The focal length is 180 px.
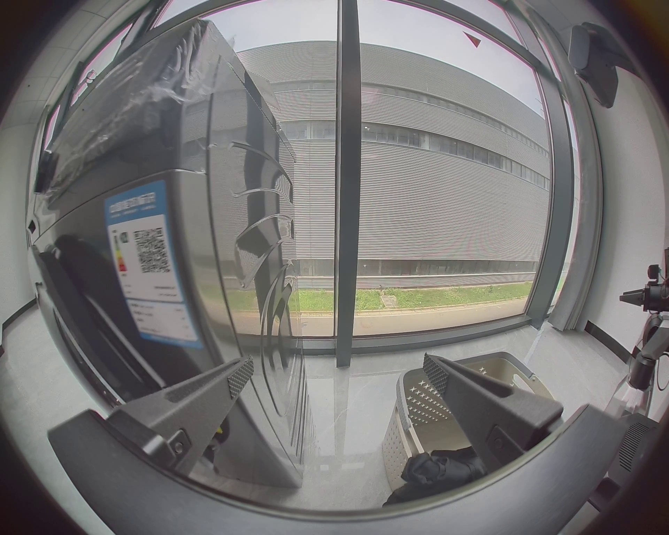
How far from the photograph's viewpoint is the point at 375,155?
655 millimetres

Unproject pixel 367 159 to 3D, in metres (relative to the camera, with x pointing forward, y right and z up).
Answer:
(0.661, 0.137, 0.437)

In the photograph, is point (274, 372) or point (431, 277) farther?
point (431, 277)

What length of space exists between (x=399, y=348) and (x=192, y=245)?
993 millimetres

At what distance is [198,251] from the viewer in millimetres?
99

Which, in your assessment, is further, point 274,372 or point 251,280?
point 274,372

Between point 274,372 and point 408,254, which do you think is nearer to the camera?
point 274,372

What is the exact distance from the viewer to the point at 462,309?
93.1 cm

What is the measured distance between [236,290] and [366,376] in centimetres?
76.7

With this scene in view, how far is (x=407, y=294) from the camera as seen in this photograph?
2.854 feet

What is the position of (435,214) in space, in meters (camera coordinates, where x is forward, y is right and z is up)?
(0.746, 0.465, 0.242)

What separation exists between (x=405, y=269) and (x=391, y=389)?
541mm

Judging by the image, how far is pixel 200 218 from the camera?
0.323 feet

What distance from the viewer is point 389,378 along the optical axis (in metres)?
0.70

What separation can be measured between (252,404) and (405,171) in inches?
33.72

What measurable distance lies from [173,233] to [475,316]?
137.6 centimetres

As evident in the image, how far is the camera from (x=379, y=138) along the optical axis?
631 millimetres

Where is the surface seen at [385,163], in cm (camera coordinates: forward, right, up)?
(66.7, 21.1, 43.0)

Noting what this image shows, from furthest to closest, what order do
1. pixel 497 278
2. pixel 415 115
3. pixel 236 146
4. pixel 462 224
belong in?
pixel 497 278
pixel 462 224
pixel 415 115
pixel 236 146

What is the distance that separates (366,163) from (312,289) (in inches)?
23.34

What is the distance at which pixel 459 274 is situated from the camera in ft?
2.81

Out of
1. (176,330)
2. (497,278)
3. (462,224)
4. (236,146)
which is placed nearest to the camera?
(176,330)

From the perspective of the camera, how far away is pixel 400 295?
869mm
